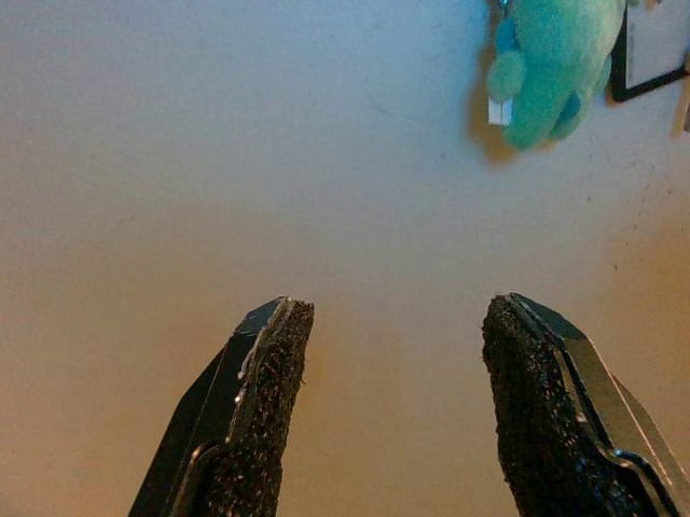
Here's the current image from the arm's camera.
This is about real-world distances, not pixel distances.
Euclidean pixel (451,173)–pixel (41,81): 0.268 meters
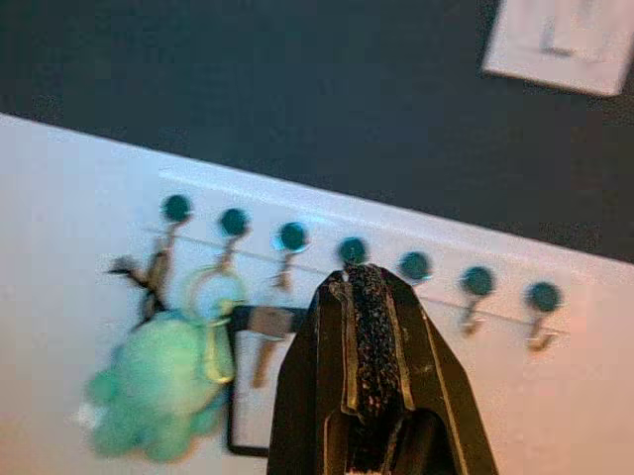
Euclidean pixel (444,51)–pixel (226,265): 0.210 meters
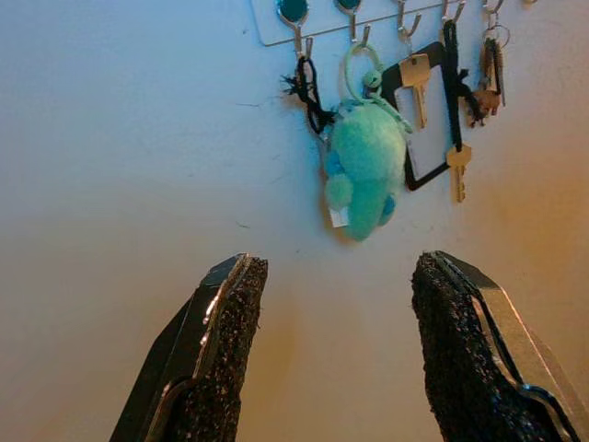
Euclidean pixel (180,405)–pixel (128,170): 0.202 meters
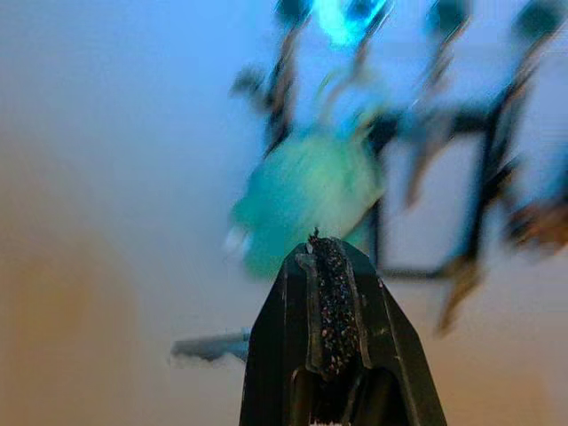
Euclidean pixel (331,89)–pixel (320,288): 0.177 meters
